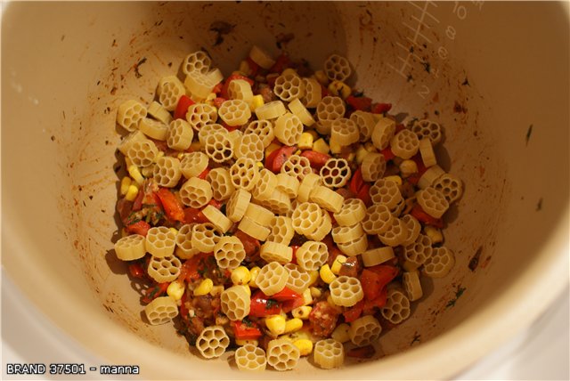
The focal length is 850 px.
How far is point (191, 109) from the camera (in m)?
0.514
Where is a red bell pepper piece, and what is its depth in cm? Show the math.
Pixel: (171, 205)
Opposite edges: (160, 188), (182, 221)
Size in pixels = √((182 - 160)² + (221 - 188)²) = 40 px
True size ≈ 2.3 cm
Depth = focal length × true size / size in pixels = 850 × 2.3 / 40 = 48.9 cm
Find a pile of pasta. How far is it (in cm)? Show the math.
Pixel: (278, 209)
Opposite edges: (120, 148), (446, 273)
Size in pixels = √((446 - 120)² + (273 - 148)²) = 349 px
True size ≈ 20.2 cm
Depth = focal length × true size / size in pixels = 850 × 20.2 / 349 = 49.2 cm
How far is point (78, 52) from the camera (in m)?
0.470
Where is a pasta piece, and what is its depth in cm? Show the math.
Pixel: (417, 253)
Opposite edges: (405, 269), (428, 237)
Size in pixels = √((428 - 405)² + (269 - 237)²) = 39 px
True size ≈ 2.3 cm
Depth = focal length × true size / size in pixels = 850 × 2.3 / 39 = 50.1 cm
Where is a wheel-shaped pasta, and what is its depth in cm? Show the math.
Pixel: (235, 302)
Opposite edges: (235, 320), (236, 285)
Size in pixels = √((236 - 235)² + (320 - 285)²) = 35 px
True size ≈ 1.9 cm
Depth = focal length × true size / size in pixels = 850 × 1.9 / 35 = 46.1 cm
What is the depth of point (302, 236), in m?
0.492
